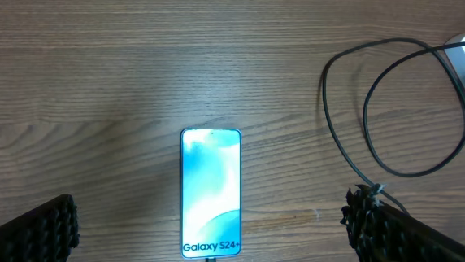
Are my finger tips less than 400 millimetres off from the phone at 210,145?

Yes

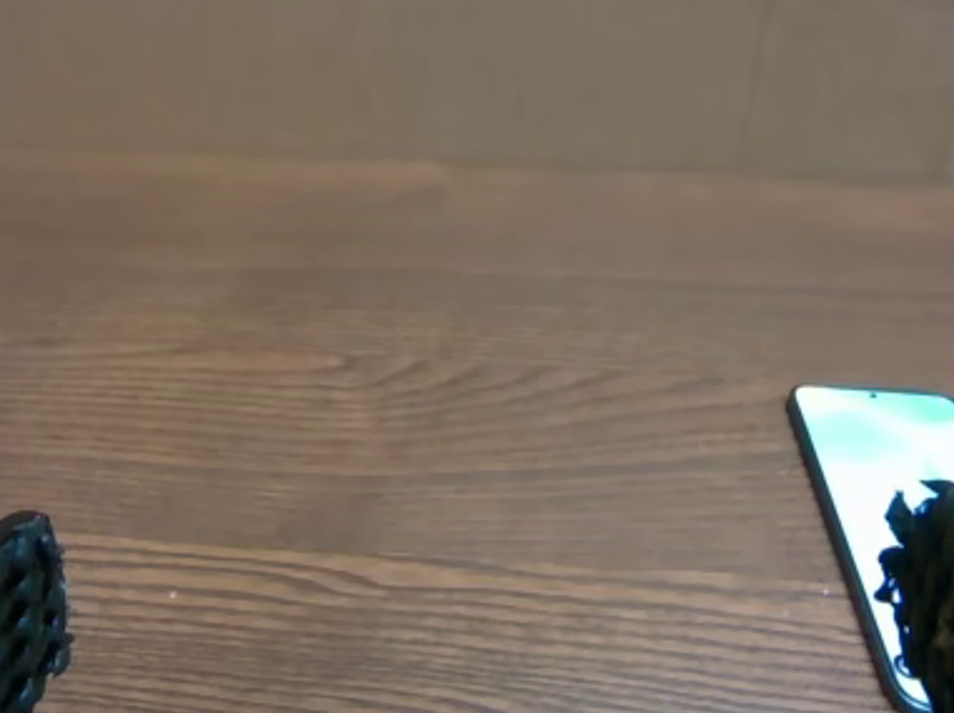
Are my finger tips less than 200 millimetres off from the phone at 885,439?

No

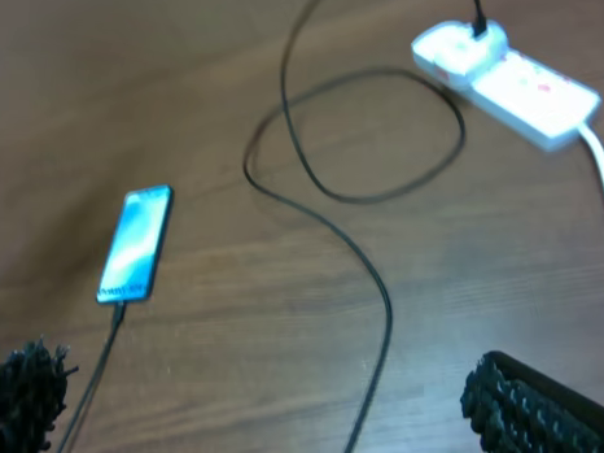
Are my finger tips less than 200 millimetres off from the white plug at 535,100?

No

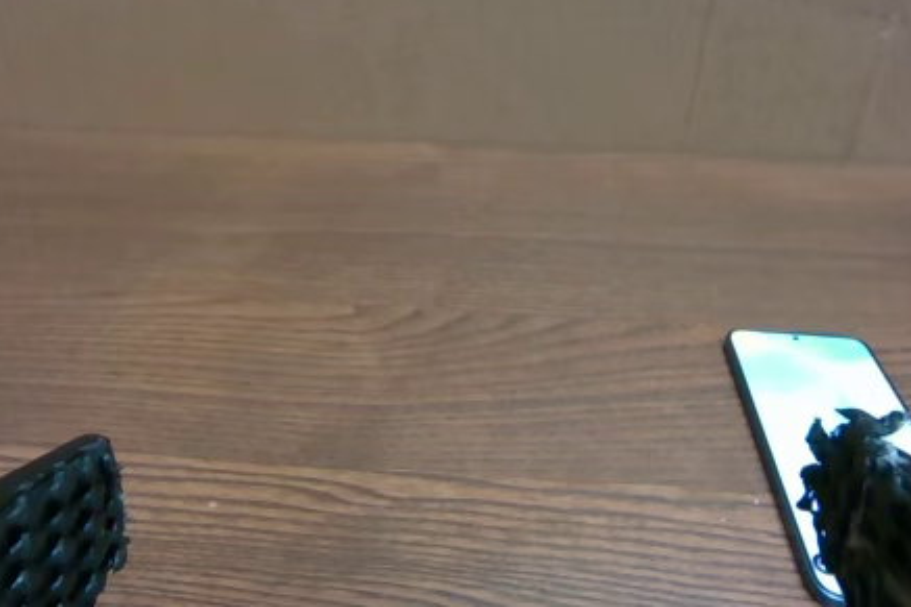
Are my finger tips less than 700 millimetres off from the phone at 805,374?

Yes

